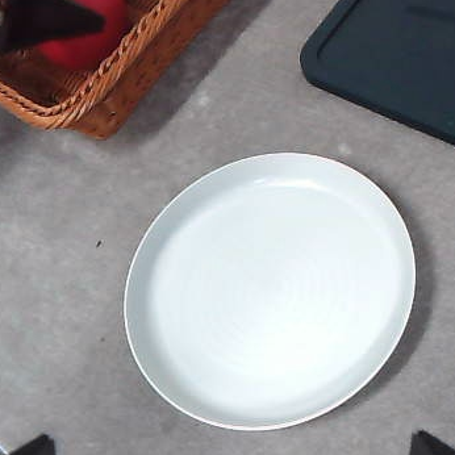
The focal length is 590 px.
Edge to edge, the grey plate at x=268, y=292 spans 186 mm.
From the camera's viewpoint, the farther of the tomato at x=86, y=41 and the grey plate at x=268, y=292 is the tomato.
